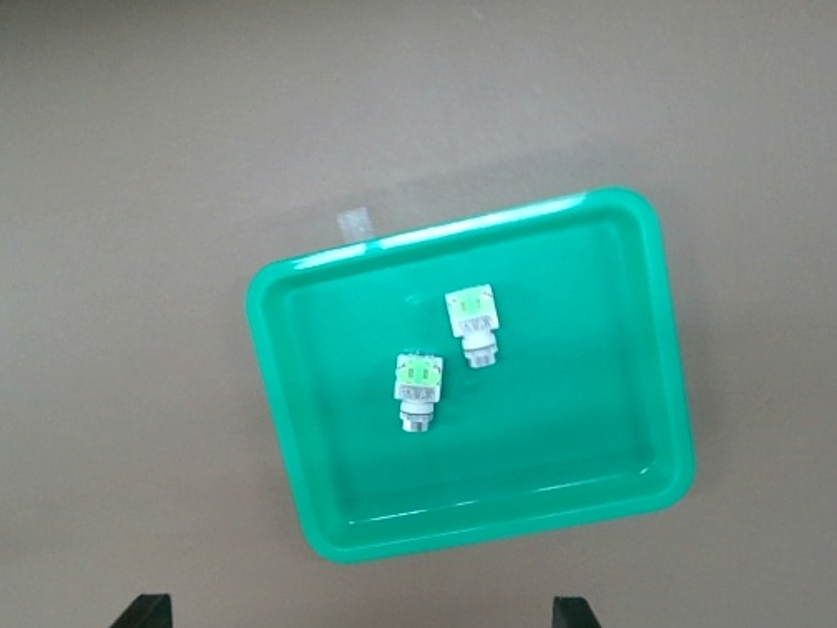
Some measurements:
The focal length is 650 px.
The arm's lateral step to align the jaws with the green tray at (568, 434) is 14.9 centimeters right.
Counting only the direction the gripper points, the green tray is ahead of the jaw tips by 38.5 centimeters.
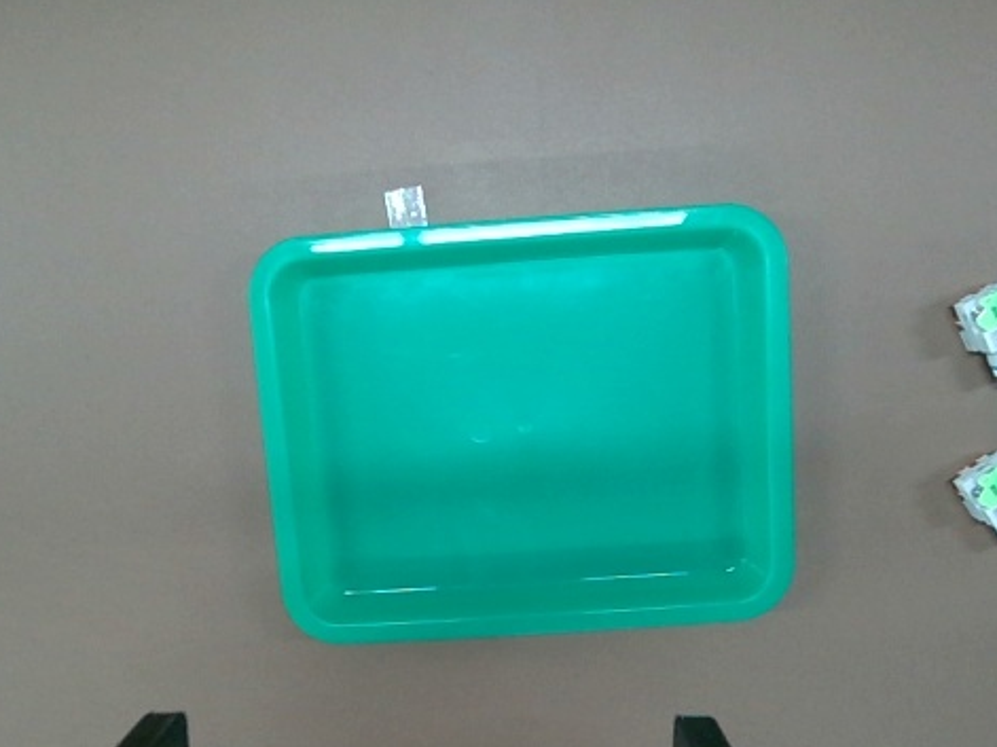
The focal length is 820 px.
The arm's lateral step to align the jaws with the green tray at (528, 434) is 3.8 centimeters right.
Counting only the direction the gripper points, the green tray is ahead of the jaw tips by 38.5 centimeters.
